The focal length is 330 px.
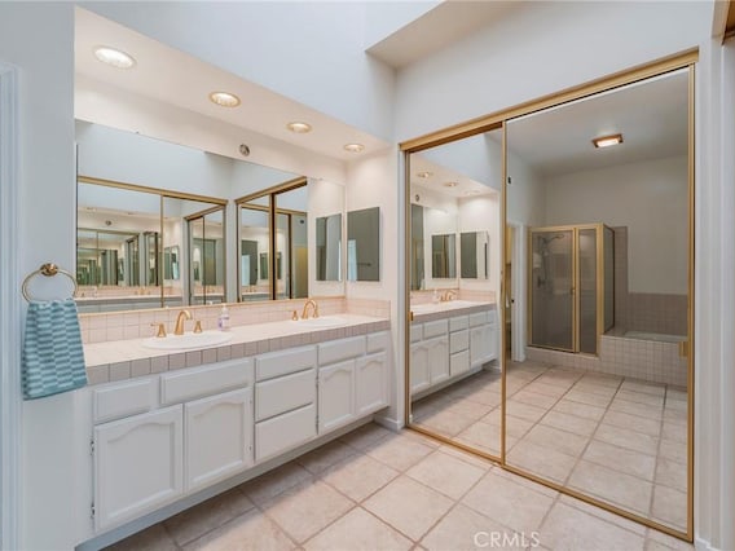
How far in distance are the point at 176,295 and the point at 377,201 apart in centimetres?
177

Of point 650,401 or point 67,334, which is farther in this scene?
point 650,401

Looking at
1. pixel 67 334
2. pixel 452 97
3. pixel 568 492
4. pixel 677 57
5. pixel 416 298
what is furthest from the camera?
pixel 416 298

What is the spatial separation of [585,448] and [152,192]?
345 cm

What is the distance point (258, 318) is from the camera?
2666 millimetres

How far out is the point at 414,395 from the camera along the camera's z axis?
309cm

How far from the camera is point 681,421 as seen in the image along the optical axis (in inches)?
73.4

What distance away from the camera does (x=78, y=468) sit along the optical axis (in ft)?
4.54

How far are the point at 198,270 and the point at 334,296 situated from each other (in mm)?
1228

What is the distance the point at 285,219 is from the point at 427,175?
1.43 metres

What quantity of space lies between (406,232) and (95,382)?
7.55 feet

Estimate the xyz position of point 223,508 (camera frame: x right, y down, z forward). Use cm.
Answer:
(-82, 132, 187)

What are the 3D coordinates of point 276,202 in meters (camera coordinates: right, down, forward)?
(-0.79, -0.63, 2.87)

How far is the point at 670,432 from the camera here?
2.03m

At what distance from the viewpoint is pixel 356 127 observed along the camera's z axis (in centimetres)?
251

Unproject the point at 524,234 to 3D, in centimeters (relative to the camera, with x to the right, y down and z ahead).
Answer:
(126, -33, 268)

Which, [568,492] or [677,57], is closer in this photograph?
[677,57]

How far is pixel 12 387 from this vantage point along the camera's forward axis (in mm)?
1212

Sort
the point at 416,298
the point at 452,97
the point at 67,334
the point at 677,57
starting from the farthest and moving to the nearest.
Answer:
the point at 416,298, the point at 452,97, the point at 677,57, the point at 67,334

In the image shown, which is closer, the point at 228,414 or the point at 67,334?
the point at 67,334

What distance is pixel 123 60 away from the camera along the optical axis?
1717mm

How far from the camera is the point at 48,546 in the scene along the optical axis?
128 cm

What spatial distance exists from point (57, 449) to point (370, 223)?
7.95 feet
